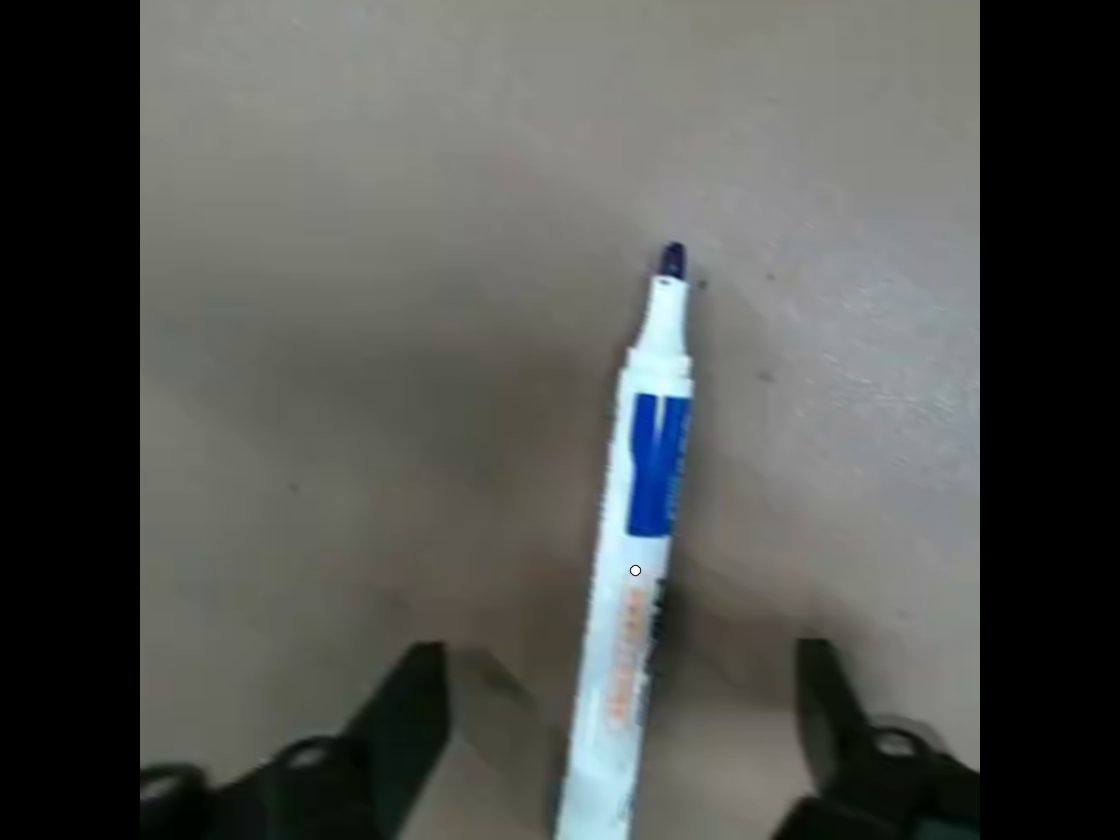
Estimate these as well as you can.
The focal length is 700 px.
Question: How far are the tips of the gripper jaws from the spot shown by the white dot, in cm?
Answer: 2.8

